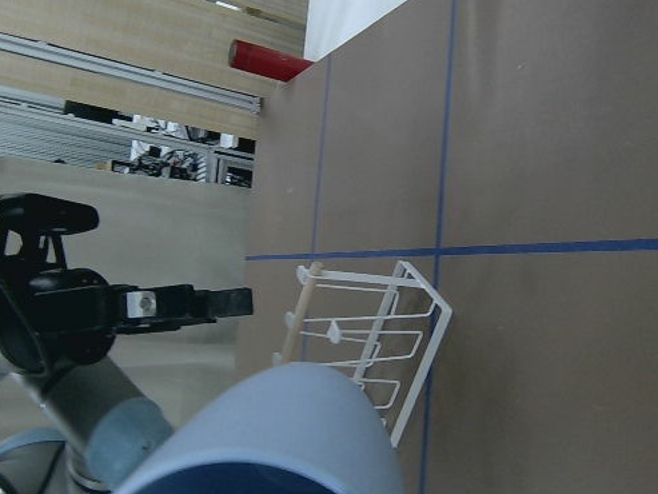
Query: Estimate the depth separation of the spot at pixel (650, 278) relative to the spot at pixel (171, 457).
Result: 40.8 cm.
Query: Between the spot at pixel (395, 418) and the spot at pixel (442, 486), how far is it?
Result: 14.1 cm.
Query: I'd like the distance from the camera to the spot at pixel (347, 313).
Result: 111.3 cm.
